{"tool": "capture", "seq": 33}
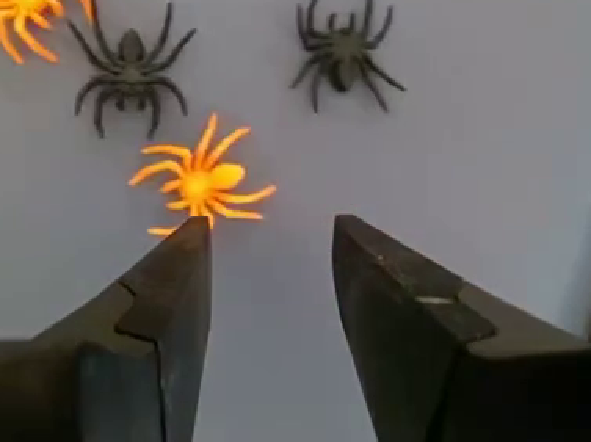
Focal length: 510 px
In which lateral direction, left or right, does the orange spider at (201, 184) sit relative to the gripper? Left.
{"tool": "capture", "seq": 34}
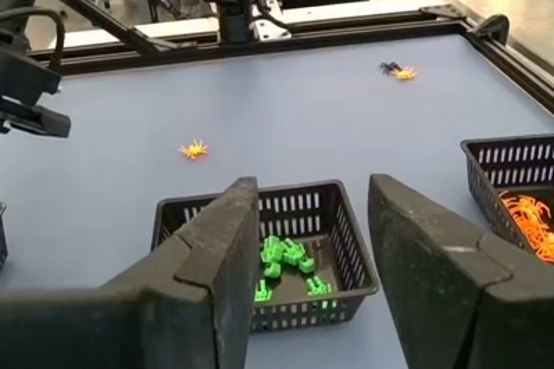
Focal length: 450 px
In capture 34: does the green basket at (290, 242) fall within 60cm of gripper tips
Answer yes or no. Yes.
